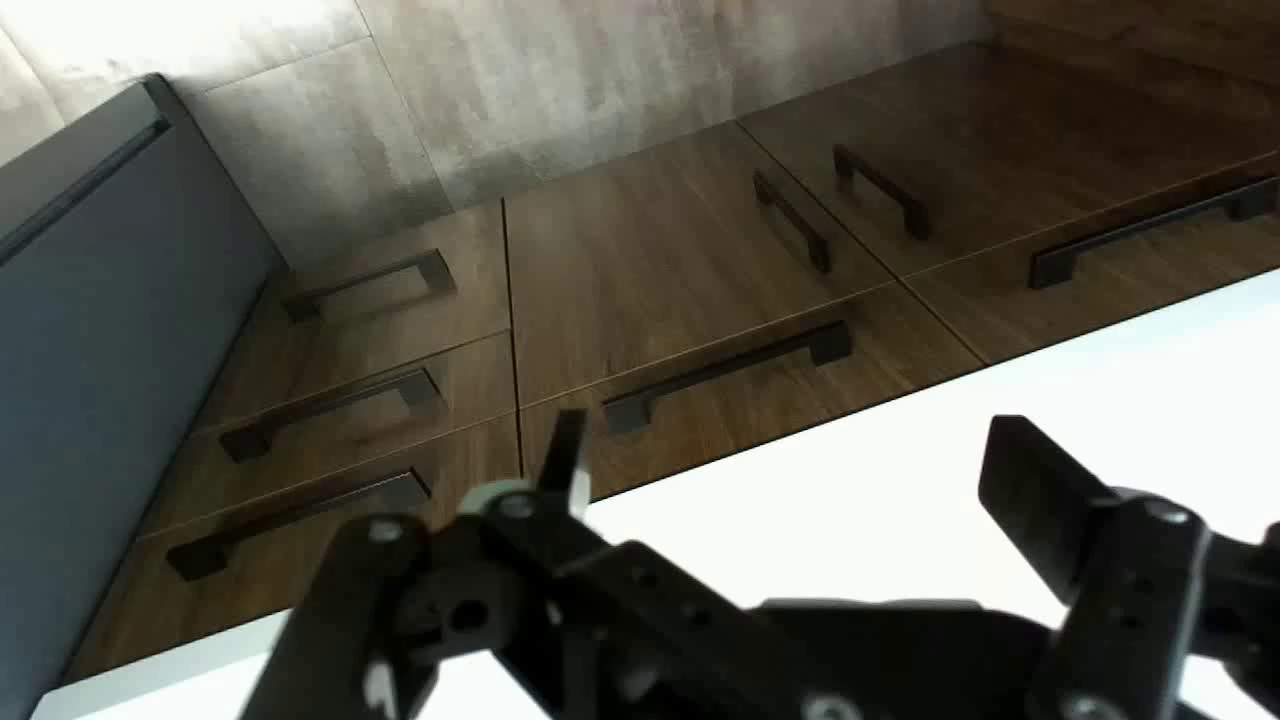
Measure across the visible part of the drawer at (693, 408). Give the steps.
Real size: about 38.2 cm
Edges: (525, 465), (941, 325)
Size in the image = sqrt((941 - 525)^2 + (465 - 325)^2) = 439 px
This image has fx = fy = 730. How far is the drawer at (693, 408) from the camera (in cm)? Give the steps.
Distance = focal length * real size / size in the image = 730 * 38.2 / 439 = 63.5 cm
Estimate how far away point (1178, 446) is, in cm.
48.0
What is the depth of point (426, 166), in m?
1.242
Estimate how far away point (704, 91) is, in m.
1.255
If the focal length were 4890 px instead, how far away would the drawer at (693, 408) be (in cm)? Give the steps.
Distance = focal length * real size / size in the image = 4890 * 38.2 / 439 = 425.5 cm
